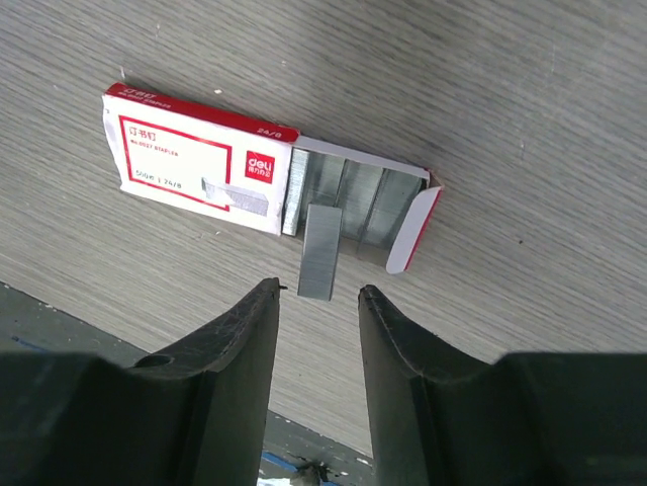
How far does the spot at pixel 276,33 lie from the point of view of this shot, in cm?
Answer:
11.7 centimeters.
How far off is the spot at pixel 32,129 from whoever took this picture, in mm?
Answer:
164 millimeters.
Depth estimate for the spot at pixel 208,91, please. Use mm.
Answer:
134 millimeters.
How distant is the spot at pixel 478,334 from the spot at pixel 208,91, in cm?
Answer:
14.4 centimeters.
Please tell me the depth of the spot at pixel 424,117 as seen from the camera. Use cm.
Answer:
12.1 centimeters.
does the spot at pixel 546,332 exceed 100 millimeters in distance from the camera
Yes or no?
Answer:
Yes.
